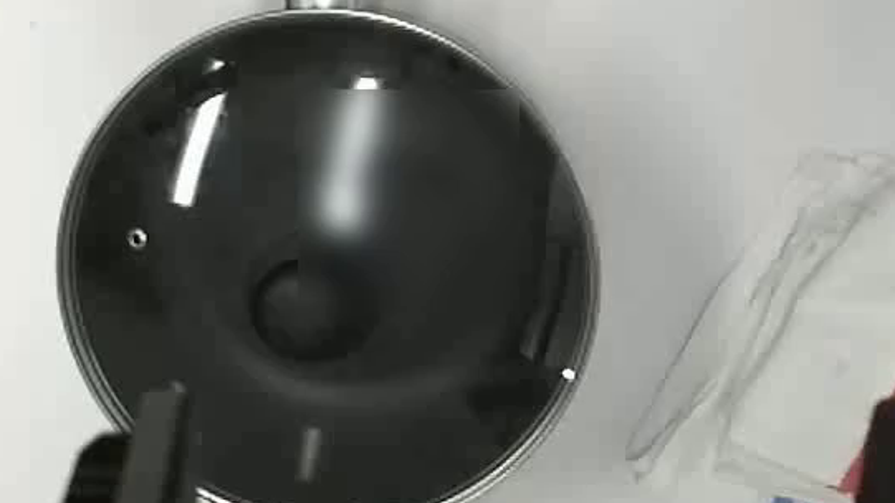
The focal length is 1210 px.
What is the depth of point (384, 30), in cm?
52.2
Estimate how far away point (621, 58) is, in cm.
60.5
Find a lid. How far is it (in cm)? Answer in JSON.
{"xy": [328, 255], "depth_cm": 49.7}
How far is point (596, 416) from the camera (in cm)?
66.8
